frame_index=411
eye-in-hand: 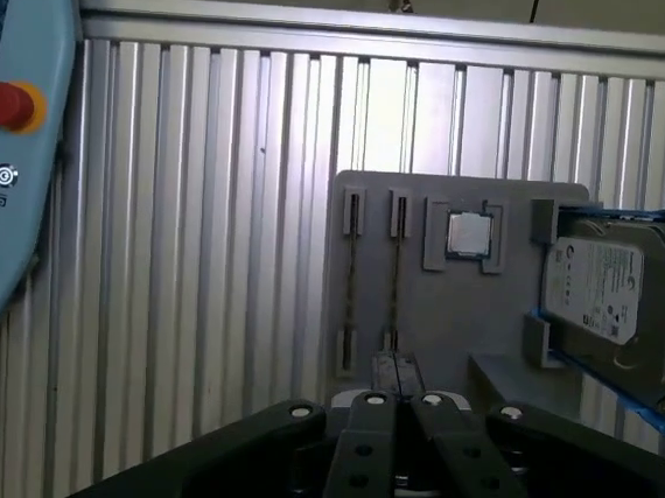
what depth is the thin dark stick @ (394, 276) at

About 36.9 centimeters.

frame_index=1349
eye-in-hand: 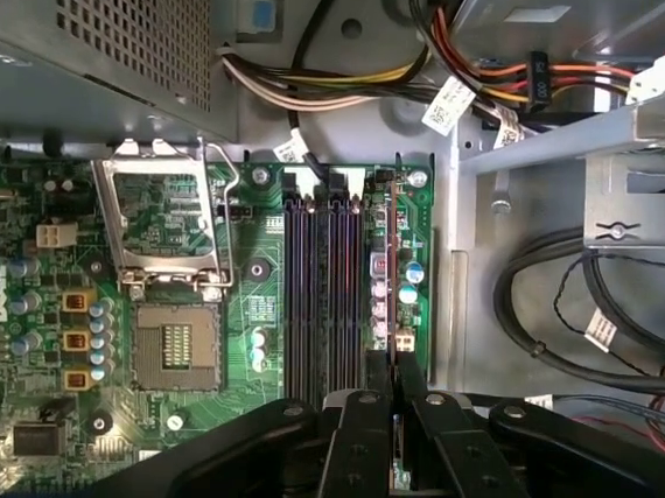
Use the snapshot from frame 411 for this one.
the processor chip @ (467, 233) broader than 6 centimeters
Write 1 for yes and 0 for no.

0

